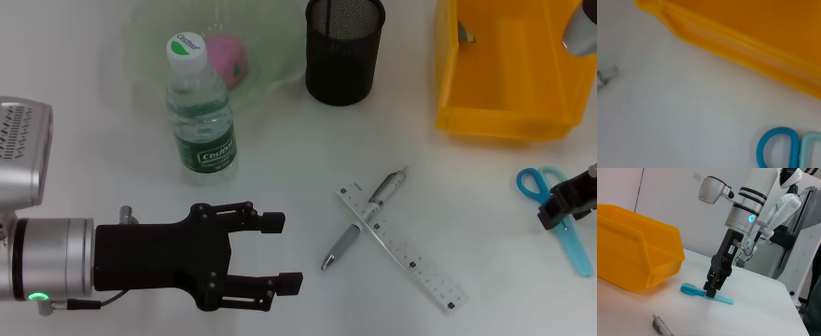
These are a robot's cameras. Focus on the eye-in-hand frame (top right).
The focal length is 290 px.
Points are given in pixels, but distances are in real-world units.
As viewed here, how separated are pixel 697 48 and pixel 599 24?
0.077 meters

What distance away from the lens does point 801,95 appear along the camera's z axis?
20.0 centimetres

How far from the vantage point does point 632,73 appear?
21.4 centimetres

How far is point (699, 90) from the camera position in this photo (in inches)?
8.16

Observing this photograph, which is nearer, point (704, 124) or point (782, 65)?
point (782, 65)

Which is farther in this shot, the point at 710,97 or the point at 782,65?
the point at 710,97

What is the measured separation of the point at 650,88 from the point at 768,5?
0.104 meters

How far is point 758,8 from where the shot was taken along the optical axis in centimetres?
21.0

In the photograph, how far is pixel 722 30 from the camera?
0.499ft

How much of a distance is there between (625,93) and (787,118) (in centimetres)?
11.6

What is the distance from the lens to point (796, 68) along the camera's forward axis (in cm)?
15.2

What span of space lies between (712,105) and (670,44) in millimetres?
55

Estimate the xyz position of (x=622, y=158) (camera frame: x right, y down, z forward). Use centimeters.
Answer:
(-6.0, 5.1, 20.4)

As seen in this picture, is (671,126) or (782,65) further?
(671,126)

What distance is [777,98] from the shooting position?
201 mm

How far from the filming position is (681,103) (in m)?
0.207

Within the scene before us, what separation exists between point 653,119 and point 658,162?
0.096 feet

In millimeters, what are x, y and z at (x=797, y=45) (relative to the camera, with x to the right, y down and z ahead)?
(62, -27, 204)

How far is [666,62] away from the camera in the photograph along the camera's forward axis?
21.3cm

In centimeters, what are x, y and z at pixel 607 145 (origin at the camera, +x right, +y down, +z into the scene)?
(-7.1, 4.3, 20.7)

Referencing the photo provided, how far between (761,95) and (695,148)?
58 millimetres
